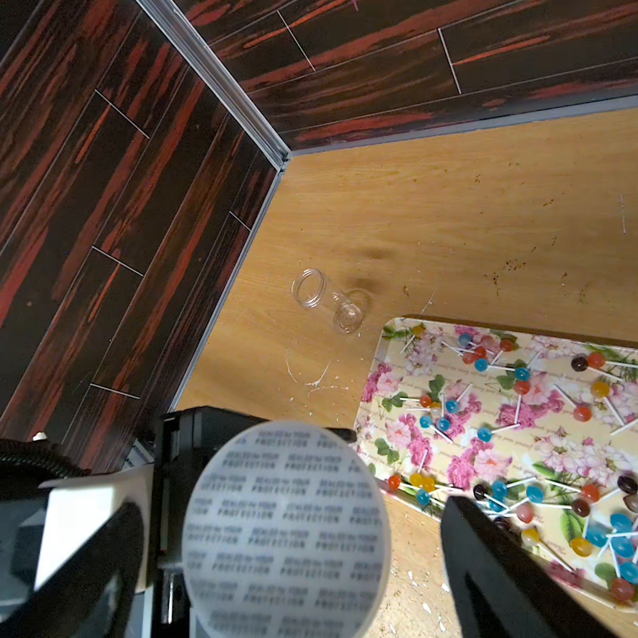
How far are the fingers' ends from the flowered tray at (369,386)?
A: 228 mm
B: 424 mm
Answer: B: 424 mm
